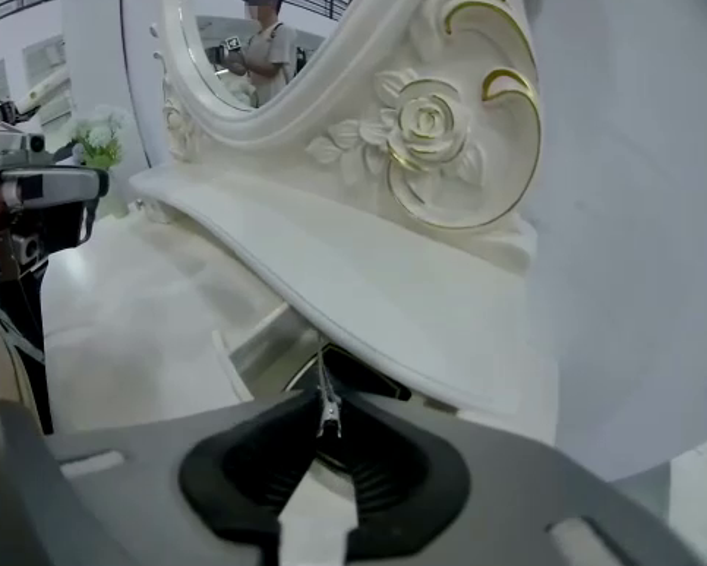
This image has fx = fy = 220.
Measured from the camera, the farther of the surface at [148, 386] and the surface at [214, 145] is the surface at [214, 145].
From the viewpoint, the surface at [289, 160] is farther than the surface at [434, 278] by approximately 8 centimetres.
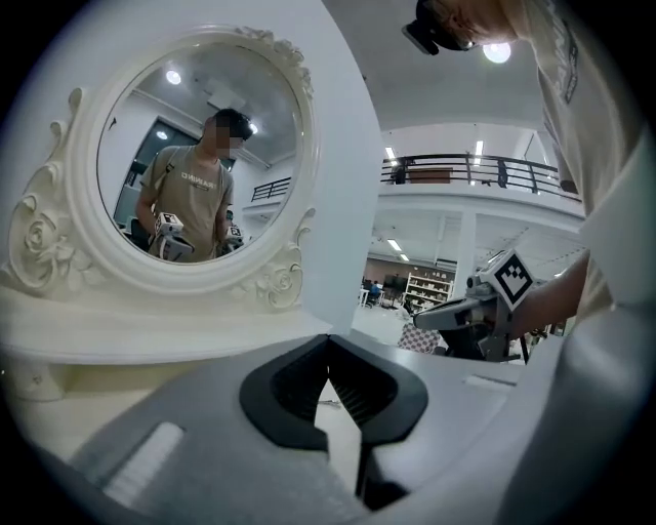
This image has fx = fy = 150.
Measured from the camera, the farther of the surface at [352, 257] and the surface at [301, 135] is the surface at [352, 257].
From the viewpoint, the surface at [445, 189] is farther than the surface at [283, 232] by approximately 194 centimetres.
